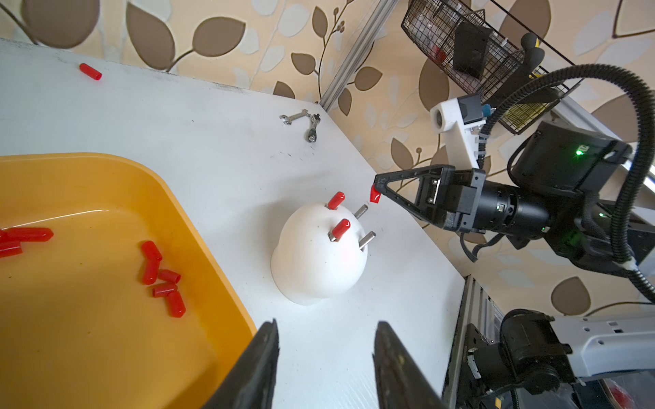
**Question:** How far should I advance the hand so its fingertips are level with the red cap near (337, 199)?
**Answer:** approx. 18.4 cm

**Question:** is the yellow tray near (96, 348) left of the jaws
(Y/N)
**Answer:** Y

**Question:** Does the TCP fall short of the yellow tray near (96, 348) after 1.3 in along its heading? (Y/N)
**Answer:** Y

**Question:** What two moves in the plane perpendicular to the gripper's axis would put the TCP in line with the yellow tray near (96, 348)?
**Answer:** 18.2 cm to the left, then 8.9 cm down

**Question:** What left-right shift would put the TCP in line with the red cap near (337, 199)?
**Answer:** 1.3 cm to the right

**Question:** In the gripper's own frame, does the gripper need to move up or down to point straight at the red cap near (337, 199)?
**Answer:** down

